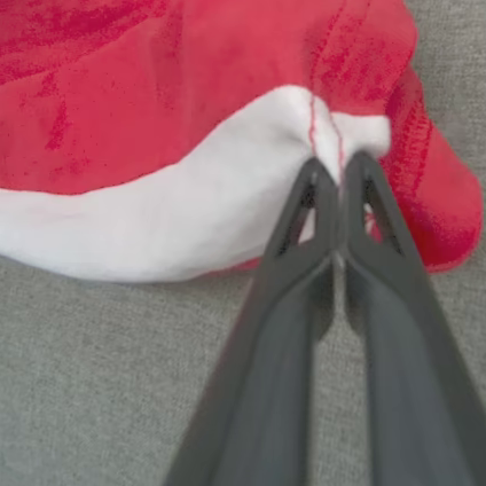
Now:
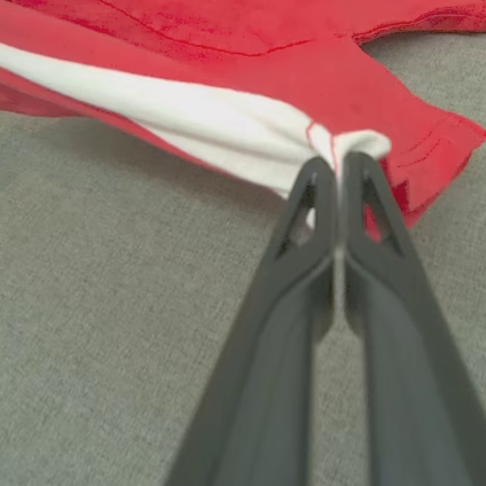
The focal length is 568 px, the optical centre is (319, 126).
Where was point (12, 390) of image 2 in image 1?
hidden
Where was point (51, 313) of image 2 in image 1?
hidden
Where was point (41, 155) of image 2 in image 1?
out of view
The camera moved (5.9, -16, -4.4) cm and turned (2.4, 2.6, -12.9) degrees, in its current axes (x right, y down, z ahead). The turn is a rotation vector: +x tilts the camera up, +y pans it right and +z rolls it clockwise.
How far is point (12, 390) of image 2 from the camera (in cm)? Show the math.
Match in image 1: hidden, so can't triangulate
Estimated depth ≈ 28.0 cm
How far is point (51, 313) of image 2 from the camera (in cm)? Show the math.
Match in image 1: hidden, so can't triangulate
Estimated depth ≈ 29.6 cm
